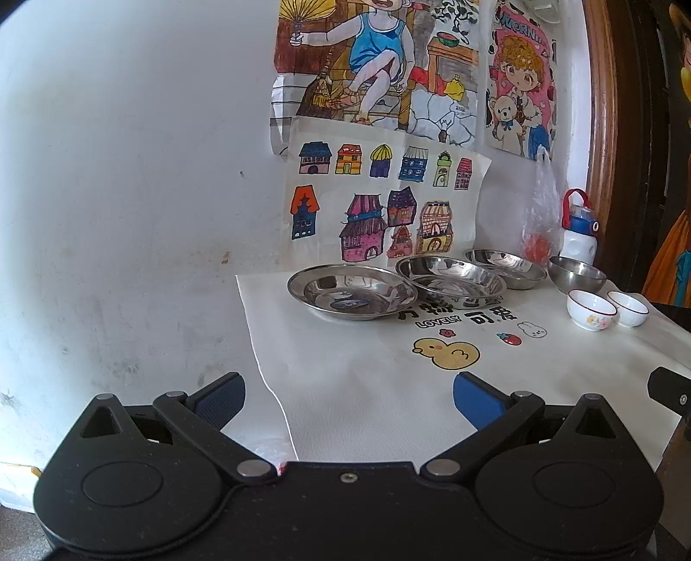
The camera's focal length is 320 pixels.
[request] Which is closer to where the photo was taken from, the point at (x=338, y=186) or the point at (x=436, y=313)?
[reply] the point at (x=436, y=313)
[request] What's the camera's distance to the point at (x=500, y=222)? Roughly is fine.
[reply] around 24 inches
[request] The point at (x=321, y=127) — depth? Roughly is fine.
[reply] around 16 inches
